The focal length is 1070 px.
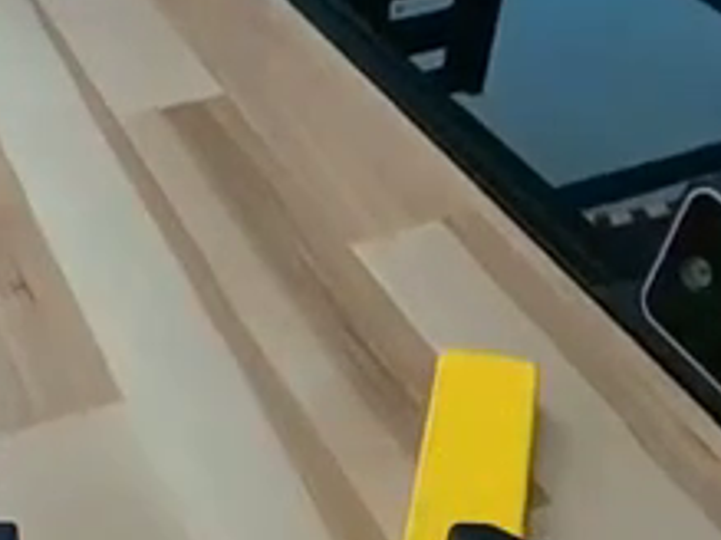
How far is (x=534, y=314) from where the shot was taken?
12.79 inches

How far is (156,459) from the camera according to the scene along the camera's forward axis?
0.268 m

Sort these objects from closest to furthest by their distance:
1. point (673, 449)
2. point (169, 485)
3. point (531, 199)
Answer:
point (169, 485) < point (673, 449) < point (531, 199)

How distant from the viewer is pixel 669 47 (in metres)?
2.118

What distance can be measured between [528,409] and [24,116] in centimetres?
22.0

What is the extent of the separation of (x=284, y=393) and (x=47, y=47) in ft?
0.704

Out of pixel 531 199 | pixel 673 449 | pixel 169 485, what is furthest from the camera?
pixel 531 199

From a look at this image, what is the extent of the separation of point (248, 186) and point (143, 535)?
5.82 inches

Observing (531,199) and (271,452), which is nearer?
(271,452)

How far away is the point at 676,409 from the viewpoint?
0.982 ft

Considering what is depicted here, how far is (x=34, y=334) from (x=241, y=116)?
13.1 centimetres

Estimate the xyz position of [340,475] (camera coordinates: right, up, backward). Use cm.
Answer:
(-0.6, -5.2, -27.0)

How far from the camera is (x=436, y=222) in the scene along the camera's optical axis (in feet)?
1.168

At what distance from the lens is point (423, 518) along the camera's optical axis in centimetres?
24.5

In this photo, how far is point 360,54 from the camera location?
0.437 metres

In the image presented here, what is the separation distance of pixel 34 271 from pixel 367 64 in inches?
6.61

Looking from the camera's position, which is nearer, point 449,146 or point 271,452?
point 271,452

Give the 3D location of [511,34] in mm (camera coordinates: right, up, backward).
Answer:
(262, 426, -2120)

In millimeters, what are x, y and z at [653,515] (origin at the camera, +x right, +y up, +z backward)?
(69, -60, -270)

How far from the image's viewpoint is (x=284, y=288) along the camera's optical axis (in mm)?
325

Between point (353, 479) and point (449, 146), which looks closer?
point (353, 479)

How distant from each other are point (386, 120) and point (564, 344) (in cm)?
12.3

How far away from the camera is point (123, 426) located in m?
0.276
